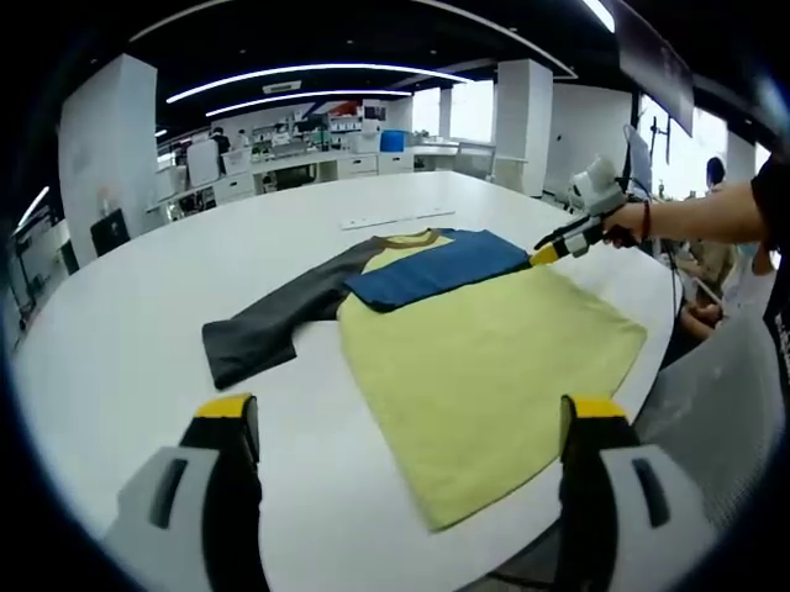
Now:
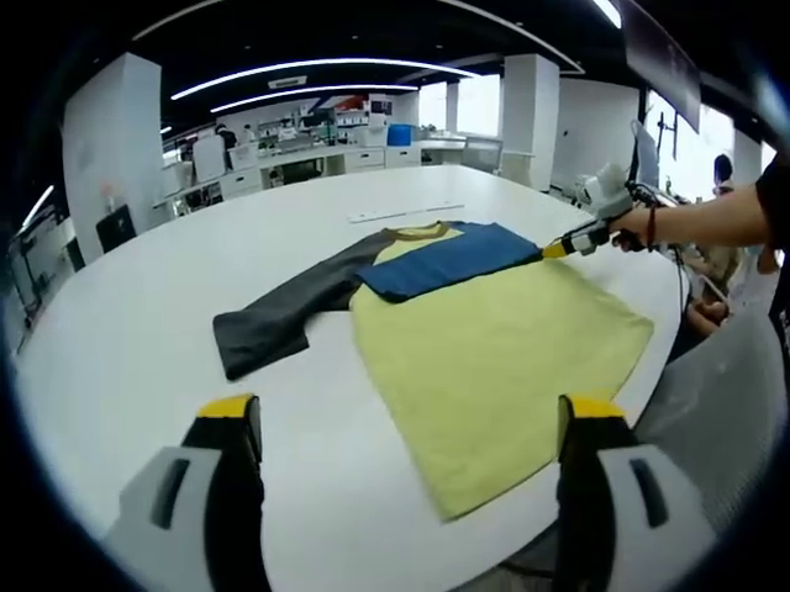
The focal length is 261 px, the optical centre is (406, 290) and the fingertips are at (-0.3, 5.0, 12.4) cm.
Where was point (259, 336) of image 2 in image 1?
[249, 344]
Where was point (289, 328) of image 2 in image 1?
[279, 336]
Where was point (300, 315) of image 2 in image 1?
[289, 323]
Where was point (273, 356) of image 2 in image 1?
[262, 365]
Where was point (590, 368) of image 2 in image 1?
[582, 376]
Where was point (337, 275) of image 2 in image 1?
[327, 282]
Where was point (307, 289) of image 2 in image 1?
[300, 294]
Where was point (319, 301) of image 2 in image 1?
[308, 309]
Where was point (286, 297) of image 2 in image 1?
[278, 304]
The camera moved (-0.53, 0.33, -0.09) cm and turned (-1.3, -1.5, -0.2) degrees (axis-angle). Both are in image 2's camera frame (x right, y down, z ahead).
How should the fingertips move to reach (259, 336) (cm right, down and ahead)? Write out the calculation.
Same point in image 1: (249, 344)
Lens distortion: too large to triangulate
Depth by eye ~ 25.5 cm
Right of the camera ~ -16.4 cm
Down from the camera ~ 5.1 cm
From the fingertips = (right, down, depth) - fingertips = (-16.4, 5.1, 25.5) - (-0.3, 5.0, 12.4) = (-16.1, 0.1, 13.1) cm
Is that point where the fingertips would close? no
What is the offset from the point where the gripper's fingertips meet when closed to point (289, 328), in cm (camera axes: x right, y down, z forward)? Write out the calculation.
Same point in image 1: (279, 336)
Lens distortion: small
Without the rotation = (279, 336) rotated by (1.3, 1.5, 0.2) degrees = (288, 329)
Shift in x = 288 - 289 = -1 px, too small to triangulate
Depth by eye ~ 26.8 cm
Right of the camera ~ -13.0 cm
Down from the camera ~ 4.3 cm
From the fingertips = (right, down, depth) - fingertips = (-13.0, 4.3, 26.8) - (-0.3, 5.0, 12.4) = (-12.7, -0.7, 14.4) cm
Is that point where the fingertips would close? no
